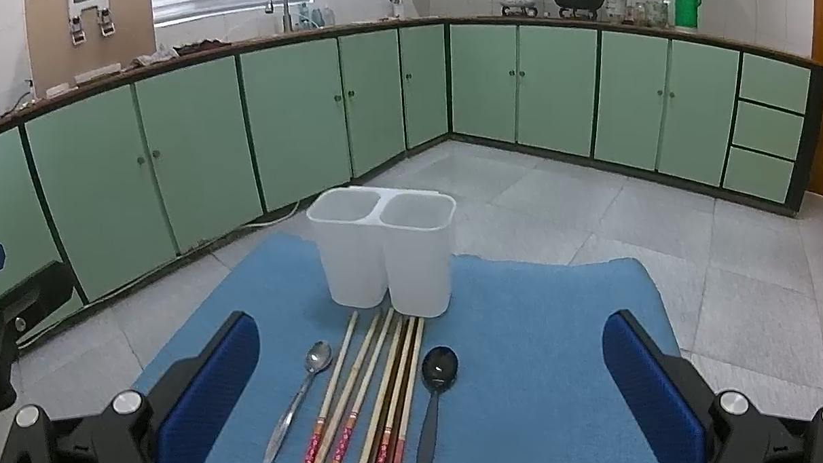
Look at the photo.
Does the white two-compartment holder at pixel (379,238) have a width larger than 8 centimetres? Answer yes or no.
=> Yes.
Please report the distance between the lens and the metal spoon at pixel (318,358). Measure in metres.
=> 0.39 metres.
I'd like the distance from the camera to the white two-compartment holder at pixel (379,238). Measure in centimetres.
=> 42 centimetres.
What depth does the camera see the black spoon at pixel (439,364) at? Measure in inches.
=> 15 inches.
